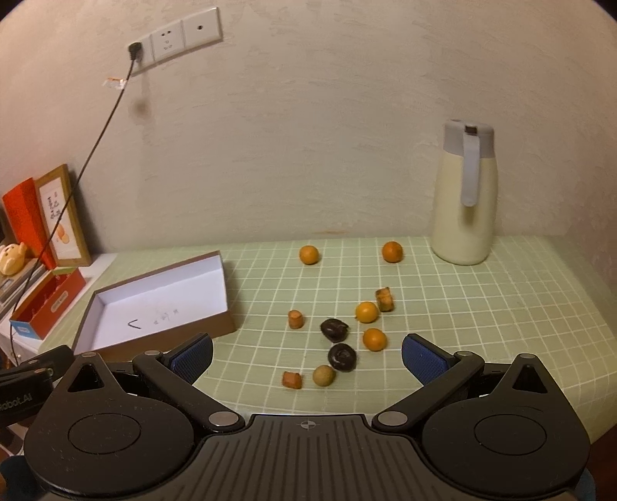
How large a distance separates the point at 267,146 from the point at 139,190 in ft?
1.290

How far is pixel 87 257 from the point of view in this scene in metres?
0.753

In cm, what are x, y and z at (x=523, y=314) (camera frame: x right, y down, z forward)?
(37.0, 8.2, 38.4)

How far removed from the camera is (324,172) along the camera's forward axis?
23.70 inches

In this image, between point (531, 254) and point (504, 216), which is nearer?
point (531, 254)

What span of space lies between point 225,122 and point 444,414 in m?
0.653

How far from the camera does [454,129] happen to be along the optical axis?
1.352 ft

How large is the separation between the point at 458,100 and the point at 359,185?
11.61 inches

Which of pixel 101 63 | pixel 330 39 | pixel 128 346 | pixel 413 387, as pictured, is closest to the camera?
pixel 413 387

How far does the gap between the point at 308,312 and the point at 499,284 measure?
1.184ft

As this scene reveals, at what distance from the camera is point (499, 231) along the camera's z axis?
0.592 m

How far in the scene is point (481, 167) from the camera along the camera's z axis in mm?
404

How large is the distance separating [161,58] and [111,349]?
2.049 feet

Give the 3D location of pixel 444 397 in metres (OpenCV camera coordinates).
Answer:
(0.036, 0.035, 0.064)

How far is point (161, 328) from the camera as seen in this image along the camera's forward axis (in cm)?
48.1

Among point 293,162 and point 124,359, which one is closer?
point 124,359

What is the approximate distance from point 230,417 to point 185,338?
0.425 meters

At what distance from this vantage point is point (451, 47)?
15.64 inches

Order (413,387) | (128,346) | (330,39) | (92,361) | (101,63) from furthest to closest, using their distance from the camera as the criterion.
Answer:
1. (101,63)
2. (330,39)
3. (128,346)
4. (413,387)
5. (92,361)

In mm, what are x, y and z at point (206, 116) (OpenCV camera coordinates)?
(-223, -335, 558)

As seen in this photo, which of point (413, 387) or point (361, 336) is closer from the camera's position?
point (413, 387)

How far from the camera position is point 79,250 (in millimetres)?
739

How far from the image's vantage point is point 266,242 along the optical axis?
0.700 metres
